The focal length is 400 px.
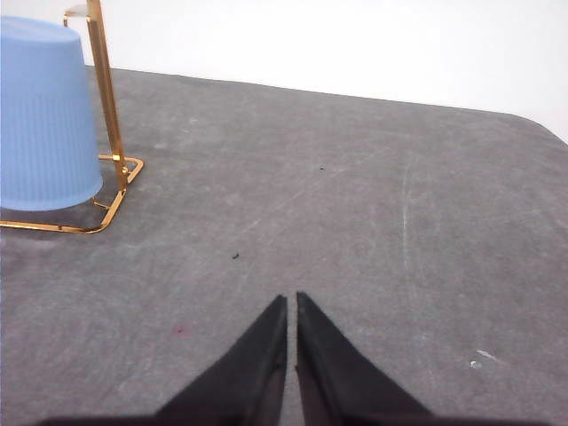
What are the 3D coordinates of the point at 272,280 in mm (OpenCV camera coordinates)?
(-15, 51, 295)

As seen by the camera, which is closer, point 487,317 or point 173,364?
point 173,364

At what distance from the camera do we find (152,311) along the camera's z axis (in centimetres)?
26.0

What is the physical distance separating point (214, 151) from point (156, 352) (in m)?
0.273

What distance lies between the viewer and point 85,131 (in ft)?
0.905

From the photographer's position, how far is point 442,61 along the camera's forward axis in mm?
658

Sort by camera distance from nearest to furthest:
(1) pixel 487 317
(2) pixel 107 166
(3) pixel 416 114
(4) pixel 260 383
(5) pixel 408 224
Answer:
(4) pixel 260 383, (1) pixel 487 317, (5) pixel 408 224, (2) pixel 107 166, (3) pixel 416 114

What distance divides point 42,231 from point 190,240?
0.113m

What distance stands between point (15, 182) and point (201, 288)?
0.138 meters

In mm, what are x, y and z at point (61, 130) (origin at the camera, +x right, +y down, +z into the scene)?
(-147, -52, 258)

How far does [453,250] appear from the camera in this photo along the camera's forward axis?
34.9cm

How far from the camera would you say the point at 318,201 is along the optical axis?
39.5cm

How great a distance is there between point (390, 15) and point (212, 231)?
0.485 metres

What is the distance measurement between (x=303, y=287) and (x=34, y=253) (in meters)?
0.198

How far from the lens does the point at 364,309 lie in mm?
281

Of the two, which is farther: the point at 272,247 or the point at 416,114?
the point at 416,114

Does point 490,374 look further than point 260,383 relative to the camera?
Yes

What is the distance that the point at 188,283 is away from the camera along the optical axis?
0.285 metres

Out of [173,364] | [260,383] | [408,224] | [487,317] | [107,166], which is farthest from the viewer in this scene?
[107,166]

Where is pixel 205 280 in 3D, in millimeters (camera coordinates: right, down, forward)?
(-62, 49, 288)

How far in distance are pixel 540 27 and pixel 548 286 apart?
49.1 centimetres

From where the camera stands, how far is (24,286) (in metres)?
0.266

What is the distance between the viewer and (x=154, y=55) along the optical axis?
0.678m
